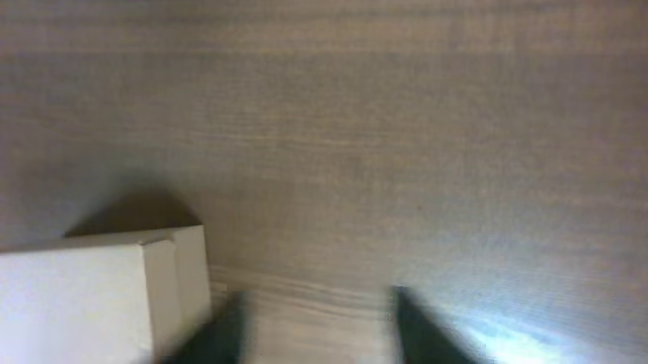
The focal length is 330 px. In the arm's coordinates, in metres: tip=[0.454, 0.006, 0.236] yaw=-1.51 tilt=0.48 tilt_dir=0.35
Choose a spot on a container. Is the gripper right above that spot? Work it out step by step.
Container: at (92, 303)
Spot straight below the gripper: (357, 221)
Offset right in the picture ≈ -0.215 m
Offset up in the picture ≈ -0.065 m
Picture right, in the arm's axes = (cos(yaw), sin(yaw)) = (cos(-1.51), sin(-1.51)) = (0.061, -0.998)
Picture up, in the arm's axes = (-sin(yaw), cos(yaw)) = (0.998, 0.061)
Move = offset right · picture right + offset up · picture up = -0.215 · (0.061, -0.998) + (-0.065) · (0.998, 0.061) = (-0.078, 0.211) m
Goal = tip + move = (0.454, 0.006) + (-0.078, 0.211) = (0.376, 0.217) m
Distance to move = √((-0.078)² + 0.211²) = 0.225 m
Lined up (within 0.02 m)? 0.225 ≥ 0.02, so no
